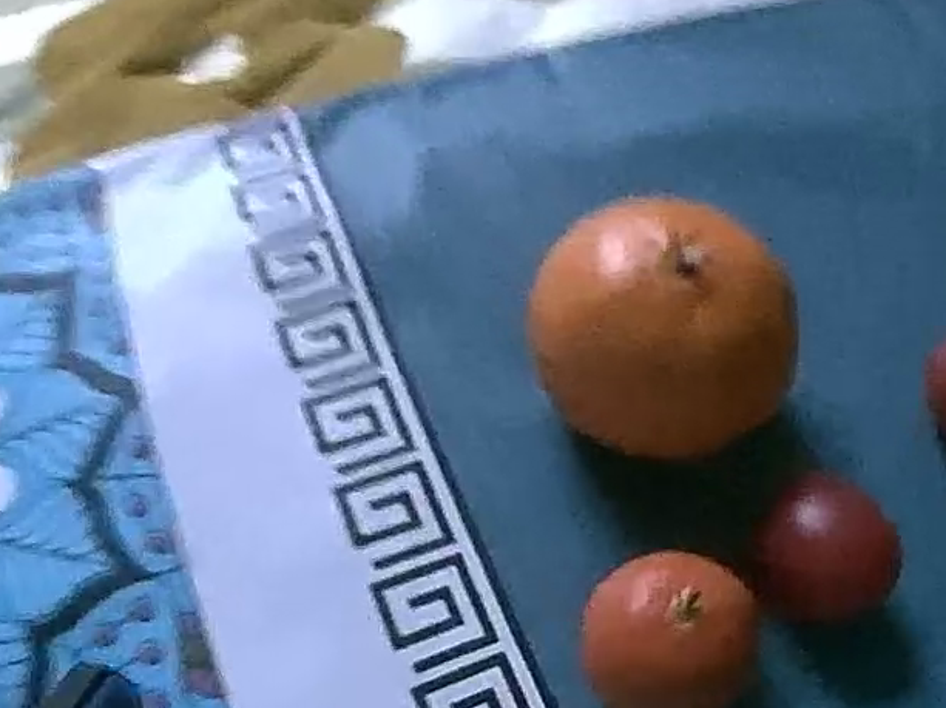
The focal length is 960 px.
i wonder if the large orange near (658, 313) is wider than 4cm
Write 1 for yes and 0 for no. Answer: 1
how far away is the large orange near (658, 313) from the camera in this shot
Use centimeters. Just the number. Answer: 19.2
